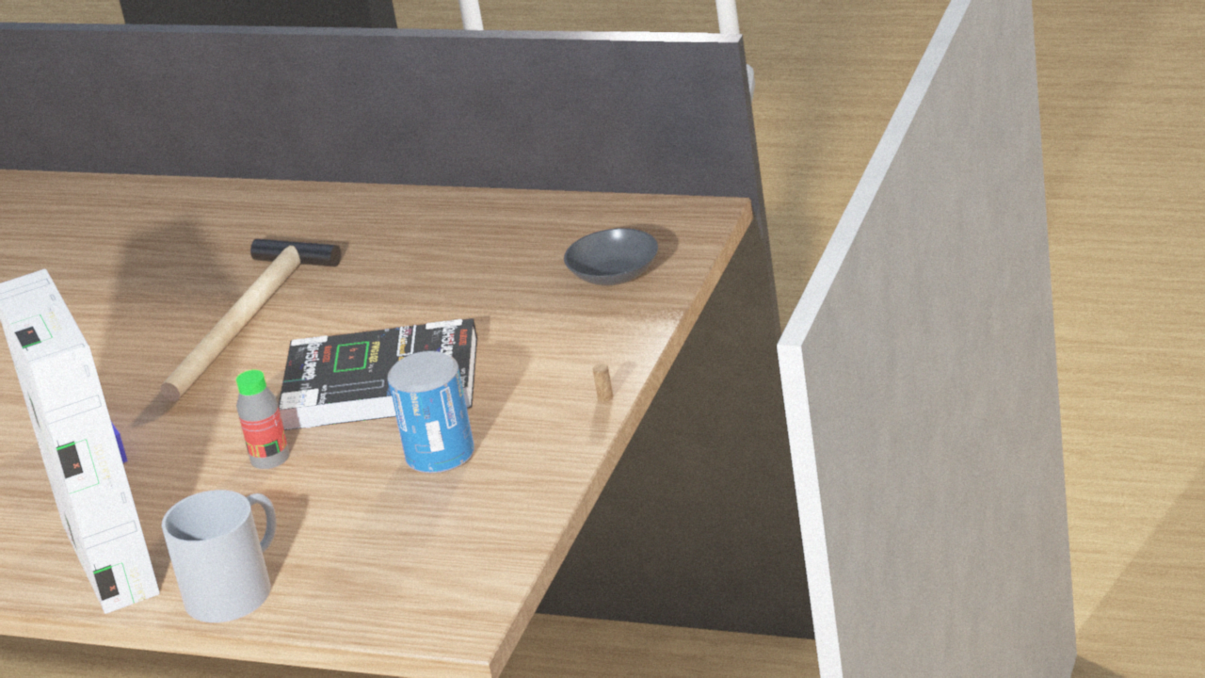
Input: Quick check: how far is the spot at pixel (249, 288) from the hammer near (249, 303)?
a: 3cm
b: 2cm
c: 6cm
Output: a
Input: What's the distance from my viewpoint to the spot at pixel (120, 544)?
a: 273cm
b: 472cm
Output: a
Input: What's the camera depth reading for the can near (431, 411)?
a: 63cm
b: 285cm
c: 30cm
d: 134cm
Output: b
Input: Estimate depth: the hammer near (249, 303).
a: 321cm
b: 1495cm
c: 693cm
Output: a
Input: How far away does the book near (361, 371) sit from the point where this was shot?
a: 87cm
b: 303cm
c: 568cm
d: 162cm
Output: b
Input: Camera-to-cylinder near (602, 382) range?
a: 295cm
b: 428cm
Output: a
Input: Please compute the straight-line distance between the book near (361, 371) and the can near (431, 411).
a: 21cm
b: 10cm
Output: a
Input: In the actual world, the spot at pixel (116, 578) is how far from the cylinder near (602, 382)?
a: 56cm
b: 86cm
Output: a
